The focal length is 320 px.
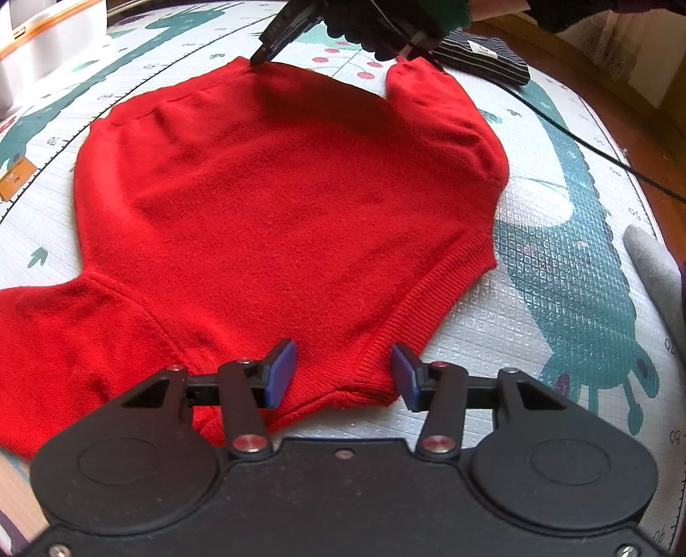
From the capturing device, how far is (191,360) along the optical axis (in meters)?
0.14

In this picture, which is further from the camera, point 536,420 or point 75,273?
point 75,273

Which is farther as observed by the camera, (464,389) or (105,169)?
(105,169)

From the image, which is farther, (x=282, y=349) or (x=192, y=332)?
(x=192, y=332)

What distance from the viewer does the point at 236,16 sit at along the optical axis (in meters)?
0.53

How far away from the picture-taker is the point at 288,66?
12.63 inches

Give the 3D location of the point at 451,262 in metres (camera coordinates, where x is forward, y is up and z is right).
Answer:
(0.197, 0.009, 0.068)

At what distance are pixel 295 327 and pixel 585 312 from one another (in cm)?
22.6

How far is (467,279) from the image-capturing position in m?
0.20

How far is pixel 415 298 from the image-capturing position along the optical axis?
0.596 ft

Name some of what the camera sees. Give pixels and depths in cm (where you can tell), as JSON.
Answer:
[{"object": "patterned play mat", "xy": [558, 274], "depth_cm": 22.1}, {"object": "red knit sweater", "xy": [275, 223], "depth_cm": 20.3}, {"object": "striped dark garment", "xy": [485, 60], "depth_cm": 41.9}, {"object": "black cable", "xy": [606, 156]}]

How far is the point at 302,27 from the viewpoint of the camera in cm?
27.2

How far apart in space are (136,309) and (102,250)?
6.2 cm

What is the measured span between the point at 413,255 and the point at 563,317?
130 mm

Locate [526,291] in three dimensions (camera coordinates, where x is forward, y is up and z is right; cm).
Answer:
(20.8, -1.1, 13.3)

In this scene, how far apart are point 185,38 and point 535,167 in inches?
25.43

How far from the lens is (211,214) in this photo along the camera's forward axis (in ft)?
0.66

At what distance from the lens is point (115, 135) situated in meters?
0.24
